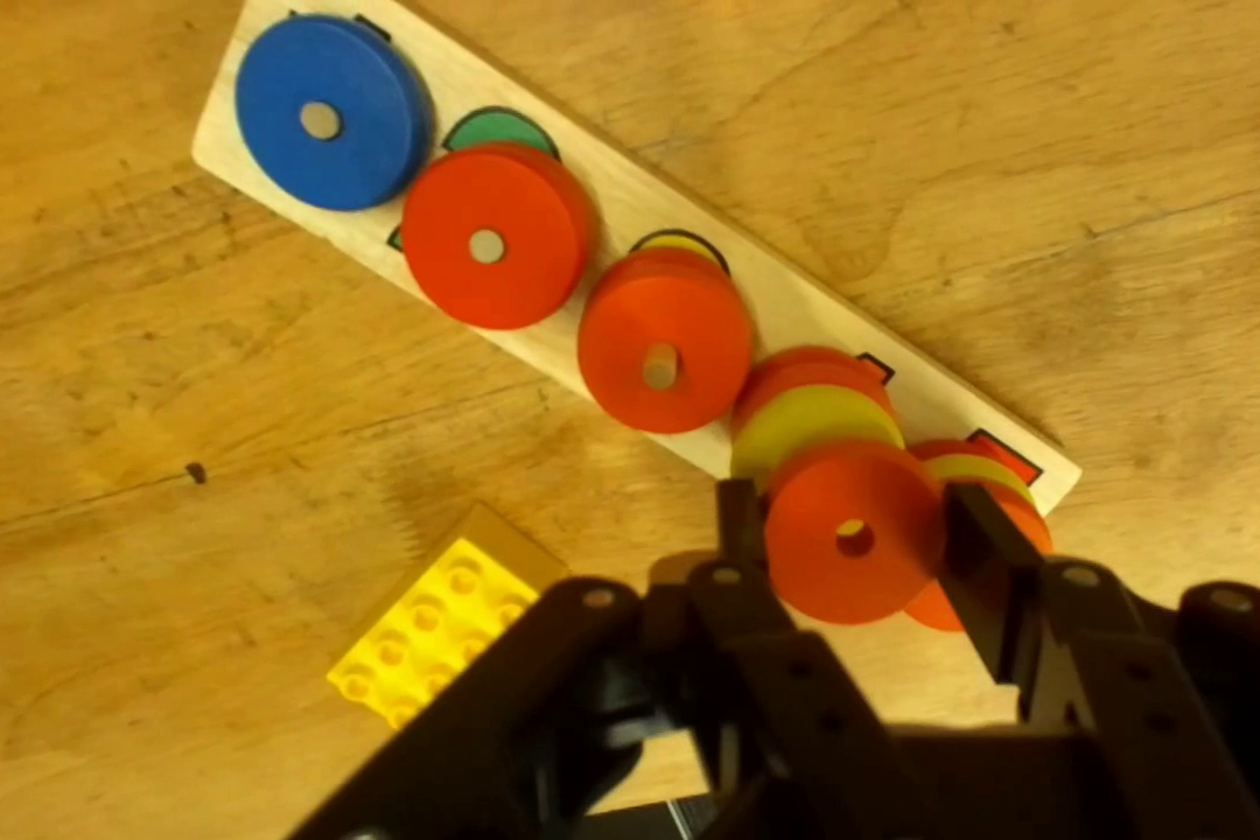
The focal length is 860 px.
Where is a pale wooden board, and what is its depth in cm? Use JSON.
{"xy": [802, 316], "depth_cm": 19.9}
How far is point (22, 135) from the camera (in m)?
0.195
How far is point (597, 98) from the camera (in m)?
0.188
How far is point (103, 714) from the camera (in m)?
0.267
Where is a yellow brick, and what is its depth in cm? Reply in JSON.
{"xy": [495, 569], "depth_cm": 21.8}
